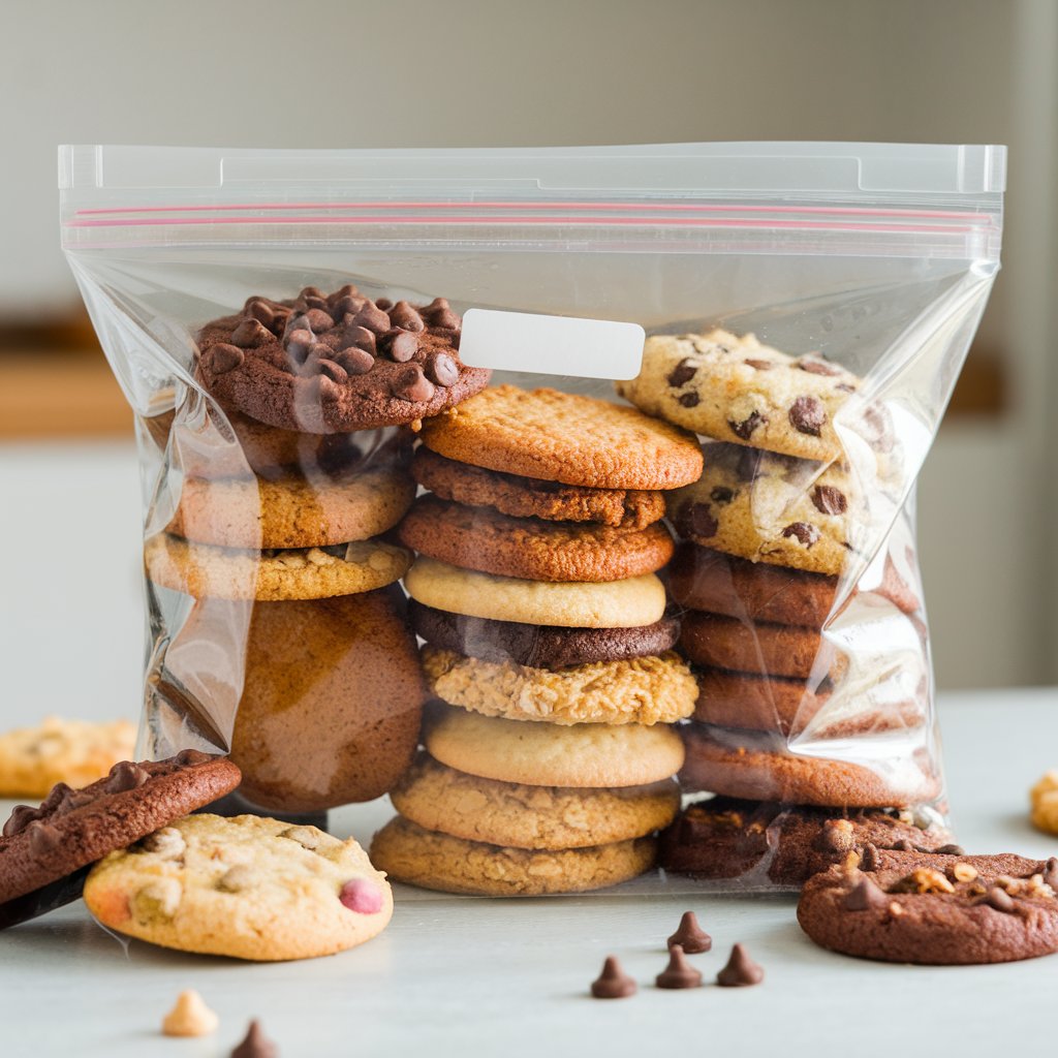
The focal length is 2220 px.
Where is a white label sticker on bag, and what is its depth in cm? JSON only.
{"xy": [550, 345], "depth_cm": 62.0}
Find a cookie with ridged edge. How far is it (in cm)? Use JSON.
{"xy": [241, 889], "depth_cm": 54.7}
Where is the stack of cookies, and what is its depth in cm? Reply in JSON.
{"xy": [791, 581], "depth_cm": 61.9}
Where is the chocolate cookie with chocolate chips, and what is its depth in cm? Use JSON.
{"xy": [782, 839], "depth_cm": 61.3}
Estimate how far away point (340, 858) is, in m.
0.572
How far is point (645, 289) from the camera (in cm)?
63.4
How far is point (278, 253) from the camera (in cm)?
62.9
